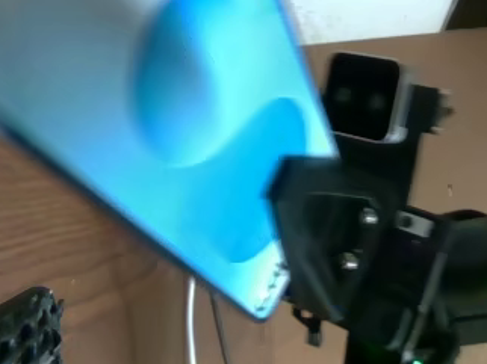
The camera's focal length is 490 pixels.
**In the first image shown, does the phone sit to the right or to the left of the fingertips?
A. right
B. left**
B. left

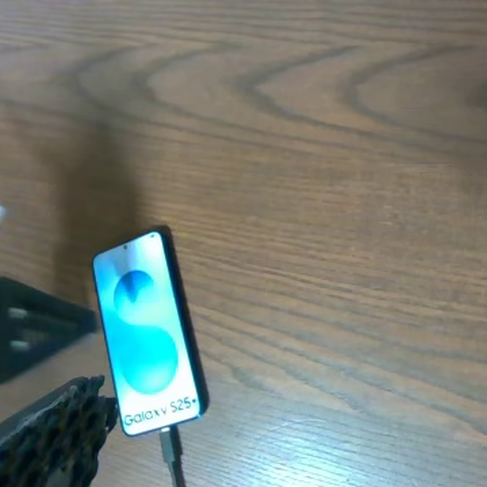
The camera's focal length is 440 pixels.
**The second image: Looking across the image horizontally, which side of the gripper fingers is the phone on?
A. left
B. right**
A. left

